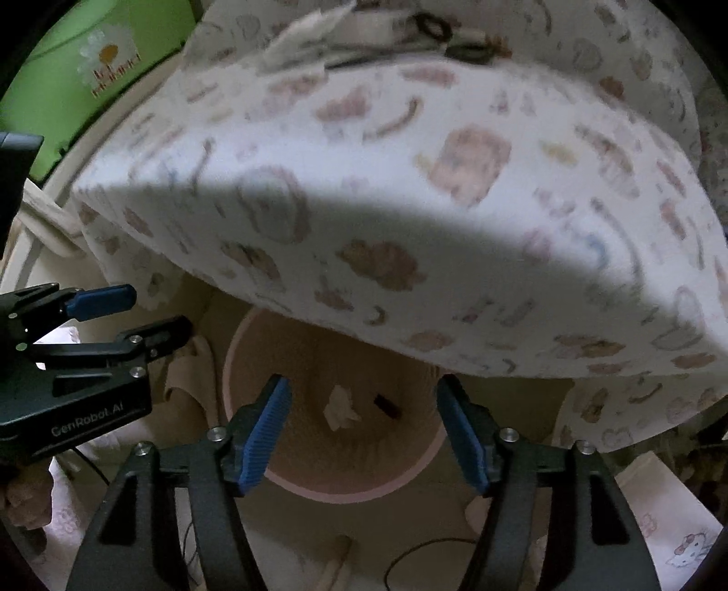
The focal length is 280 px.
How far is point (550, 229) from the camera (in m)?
0.066
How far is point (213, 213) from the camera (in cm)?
10.2
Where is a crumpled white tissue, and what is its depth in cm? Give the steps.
Position in the image: (341, 408)
Endpoints: (323, 413), (352, 402)
Apparent span = sqrt((352 - 323)^2 + (413 - 402)^2) = 31 px
True span: about 5.2 cm
Distance = focal length * true span / apparent span = 280 * 5.2 / 31 = 47.0 cm
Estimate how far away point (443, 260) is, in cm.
8.3
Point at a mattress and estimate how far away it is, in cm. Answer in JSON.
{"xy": [394, 167], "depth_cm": 8.0}
